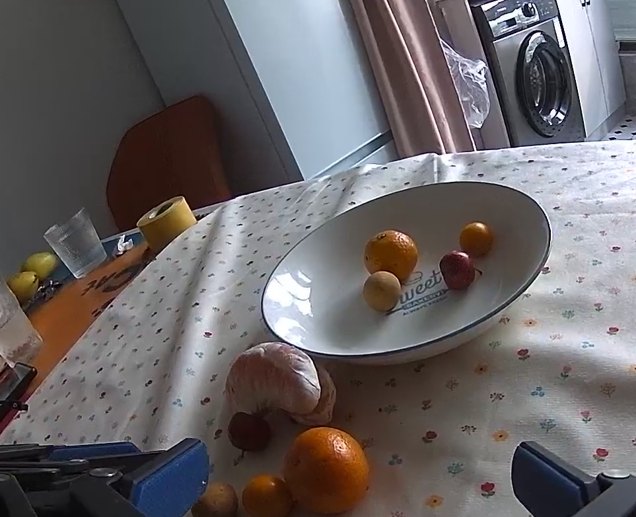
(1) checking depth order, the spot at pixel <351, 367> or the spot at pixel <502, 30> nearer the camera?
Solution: the spot at pixel <351, 367>
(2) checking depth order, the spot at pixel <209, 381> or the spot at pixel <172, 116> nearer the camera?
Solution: the spot at pixel <209, 381>
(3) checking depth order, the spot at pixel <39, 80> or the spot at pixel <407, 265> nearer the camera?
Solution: the spot at pixel <407, 265>
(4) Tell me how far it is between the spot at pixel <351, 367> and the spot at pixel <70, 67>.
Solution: ~1.41m
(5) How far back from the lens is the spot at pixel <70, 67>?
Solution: ~1.29m
